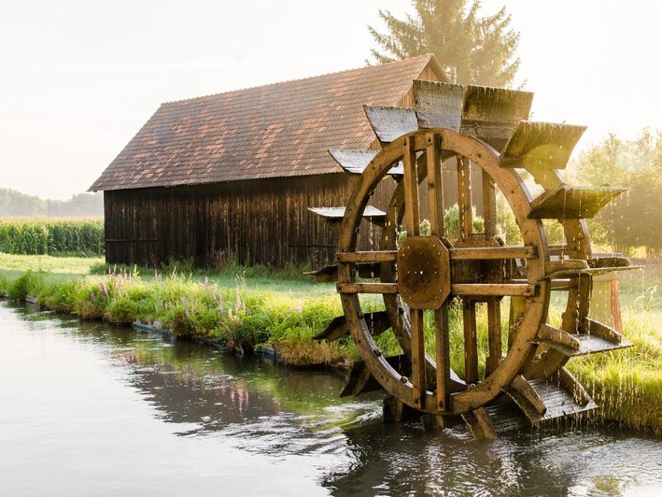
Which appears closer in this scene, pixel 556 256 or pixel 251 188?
pixel 556 256

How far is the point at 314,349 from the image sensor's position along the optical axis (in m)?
10.4

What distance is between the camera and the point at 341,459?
22.0ft

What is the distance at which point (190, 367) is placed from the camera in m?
10.8

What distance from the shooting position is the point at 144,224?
944 inches

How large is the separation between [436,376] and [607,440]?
151 centimetres

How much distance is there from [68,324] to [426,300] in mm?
10072

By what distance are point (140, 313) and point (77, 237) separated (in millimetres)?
24527

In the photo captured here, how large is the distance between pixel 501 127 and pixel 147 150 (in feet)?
63.1

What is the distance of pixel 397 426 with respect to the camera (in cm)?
756

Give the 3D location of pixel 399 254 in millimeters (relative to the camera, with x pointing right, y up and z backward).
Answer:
(596, -53, -7174)

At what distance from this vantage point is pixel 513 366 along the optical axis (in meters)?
6.40

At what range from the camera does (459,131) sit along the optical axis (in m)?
7.18

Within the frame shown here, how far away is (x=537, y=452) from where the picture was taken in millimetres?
6617

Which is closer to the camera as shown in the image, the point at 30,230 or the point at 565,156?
the point at 565,156

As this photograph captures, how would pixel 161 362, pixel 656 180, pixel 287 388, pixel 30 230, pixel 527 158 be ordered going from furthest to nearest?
pixel 30 230 → pixel 656 180 → pixel 161 362 → pixel 287 388 → pixel 527 158

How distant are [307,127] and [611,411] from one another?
14003mm

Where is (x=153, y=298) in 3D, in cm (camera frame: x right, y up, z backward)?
(-315, -89, -1474)

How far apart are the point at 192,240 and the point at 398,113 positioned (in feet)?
49.1

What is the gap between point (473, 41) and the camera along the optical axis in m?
31.1

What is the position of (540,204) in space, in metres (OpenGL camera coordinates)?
(1.58, 0.33, -6.16)

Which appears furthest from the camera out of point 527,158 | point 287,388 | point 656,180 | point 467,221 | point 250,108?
point 250,108

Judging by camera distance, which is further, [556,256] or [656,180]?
[656,180]
